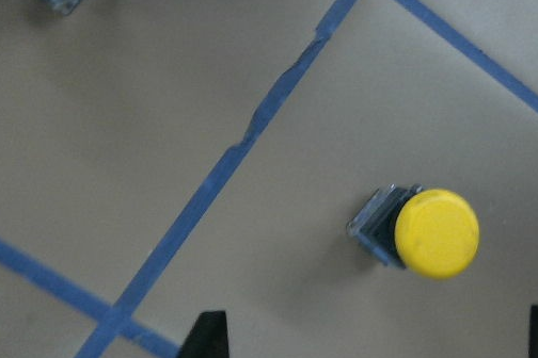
Quick one: is the yellow button near (437,225) under 5 centimeters wide? Reply YES or NO.

YES

Where along the depth axis is the yellow button near (437,225), counting from the camera (cm)?

21 centimeters

